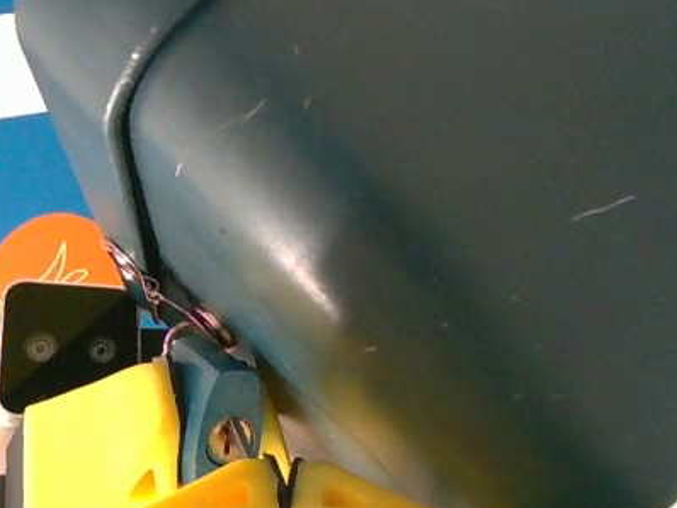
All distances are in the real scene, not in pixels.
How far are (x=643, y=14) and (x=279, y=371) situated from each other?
2.59 inches

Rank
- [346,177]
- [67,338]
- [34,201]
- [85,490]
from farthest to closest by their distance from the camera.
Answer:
[34,201] > [67,338] > [85,490] > [346,177]

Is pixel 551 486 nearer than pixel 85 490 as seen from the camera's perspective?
Yes

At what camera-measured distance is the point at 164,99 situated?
0.066 metres

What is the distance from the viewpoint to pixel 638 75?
0.241 feet

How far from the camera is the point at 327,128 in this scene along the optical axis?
62mm

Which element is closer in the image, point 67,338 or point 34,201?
point 67,338

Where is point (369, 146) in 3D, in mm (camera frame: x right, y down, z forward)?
(3, -10, 62)

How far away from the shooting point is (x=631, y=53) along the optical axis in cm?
7.4

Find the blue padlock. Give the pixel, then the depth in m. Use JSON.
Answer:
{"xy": [225, 420], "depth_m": 0.111}

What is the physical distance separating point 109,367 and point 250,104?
15.9 centimetres

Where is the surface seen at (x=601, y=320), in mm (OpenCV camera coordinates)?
(26, 7, 68)

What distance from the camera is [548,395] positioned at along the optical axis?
67 millimetres

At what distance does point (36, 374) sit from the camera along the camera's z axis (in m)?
0.189

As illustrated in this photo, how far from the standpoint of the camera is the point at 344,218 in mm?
62

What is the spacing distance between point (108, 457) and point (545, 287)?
0.082 metres

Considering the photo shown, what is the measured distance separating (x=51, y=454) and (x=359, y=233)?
0.086m

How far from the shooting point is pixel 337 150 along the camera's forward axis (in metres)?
0.062
